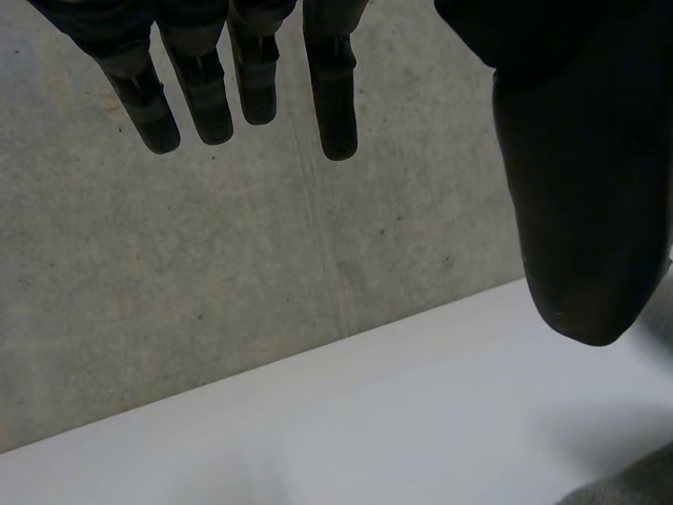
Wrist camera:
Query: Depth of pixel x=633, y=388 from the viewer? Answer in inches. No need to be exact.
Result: ~15 inches
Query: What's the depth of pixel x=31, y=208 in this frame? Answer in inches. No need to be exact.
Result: ~20 inches
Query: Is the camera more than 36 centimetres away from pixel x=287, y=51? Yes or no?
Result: yes
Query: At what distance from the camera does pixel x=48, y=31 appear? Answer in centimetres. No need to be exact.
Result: ~52 centimetres
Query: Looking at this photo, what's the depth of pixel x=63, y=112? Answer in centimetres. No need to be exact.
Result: ~53 centimetres
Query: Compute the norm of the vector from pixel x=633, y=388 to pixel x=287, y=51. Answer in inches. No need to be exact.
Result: ~24 inches
